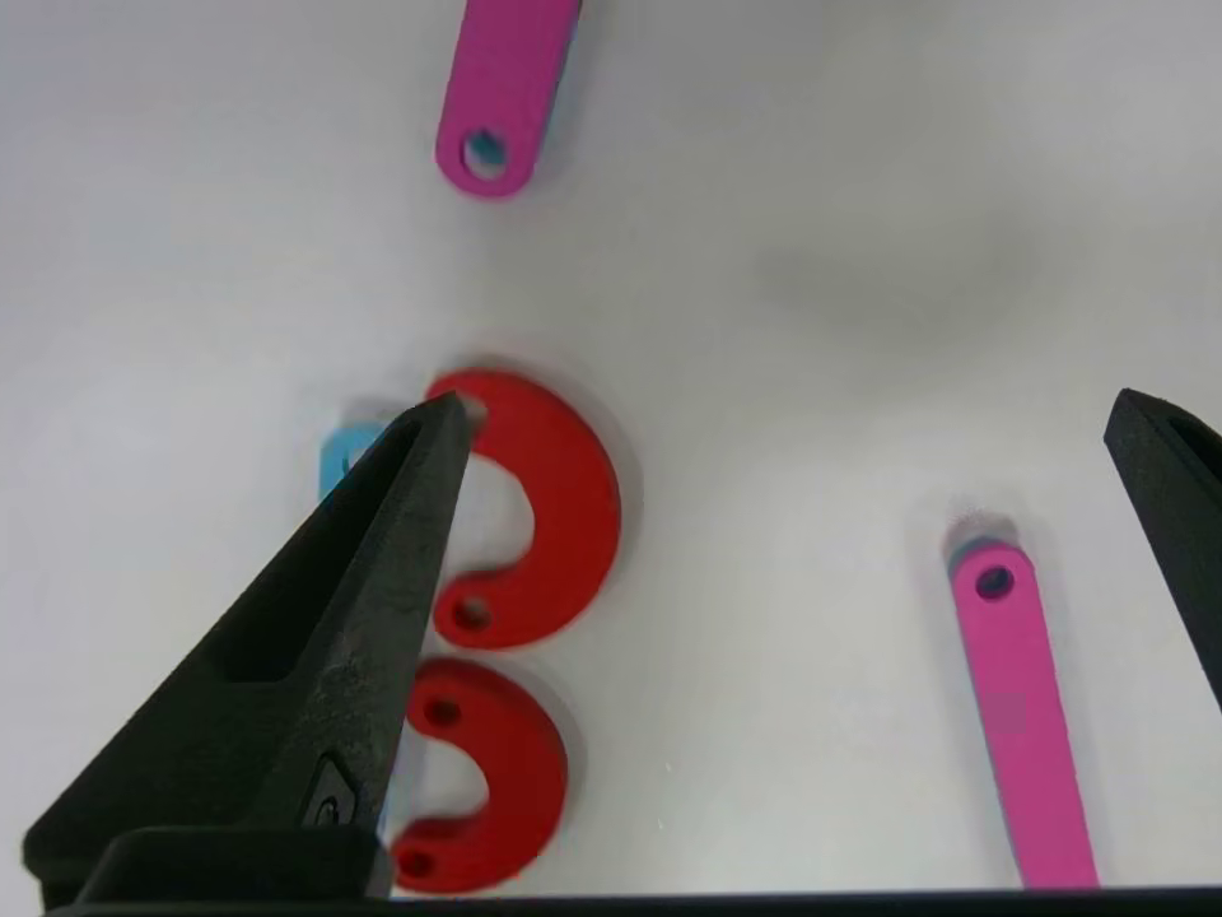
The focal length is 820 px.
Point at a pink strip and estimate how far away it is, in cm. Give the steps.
Position in the image: (1003, 622)
Edge pixels: (984, 728), (1062, 711)
Size in the image = sqrt((1062 - 984)**2 + (728 - 711)**2) = 80 px
Actual size ~ 2.1 cm
Distance = focal length * actual size / size in the image = 820 * 2.1 / 80 = 21.5 cm
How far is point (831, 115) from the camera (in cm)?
17.9
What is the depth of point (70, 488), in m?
0.199
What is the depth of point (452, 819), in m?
0.226
